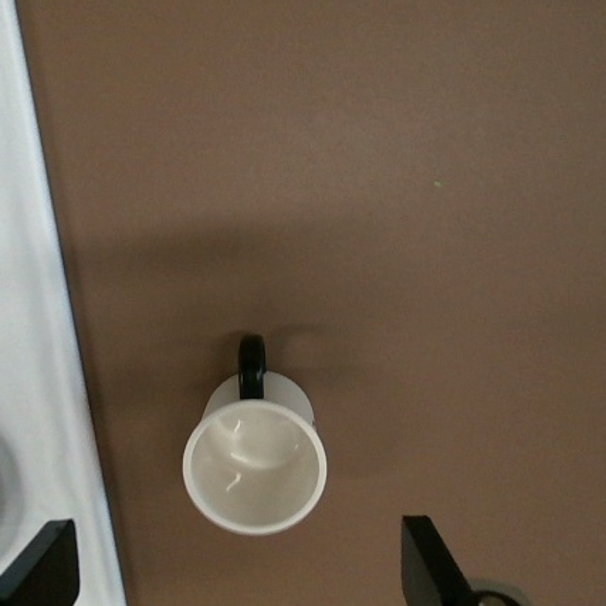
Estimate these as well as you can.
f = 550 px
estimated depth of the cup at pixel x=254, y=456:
17.8 in
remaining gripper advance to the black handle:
9.7 in
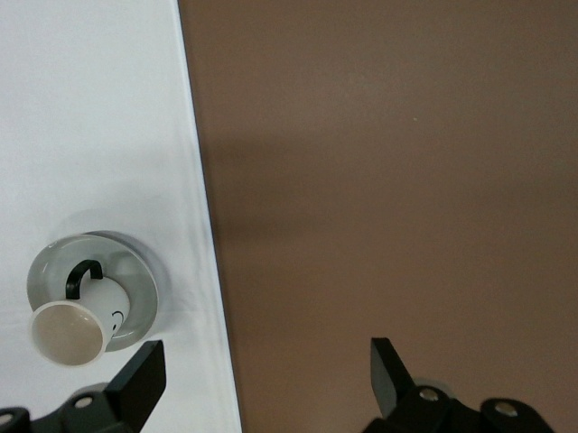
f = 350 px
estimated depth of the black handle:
17.7 in
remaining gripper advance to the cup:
11.3 in
